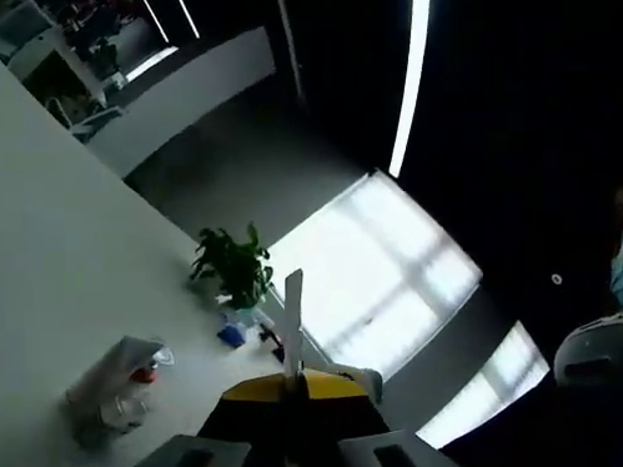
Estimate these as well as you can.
The actual distance between point <159, 120> and point <289, 251> is close to 209 centimetres.
A string stretched from point <196, 332> to point <333, 361> would measure 186 centimetres.
The camera depth at point <196, 332> is 73 centimetres.
A straight line from point <327, 239> to point <492, 306> would be 196 centimetres long.
The camera is separated from point <289, 251> by 275 centimetres.
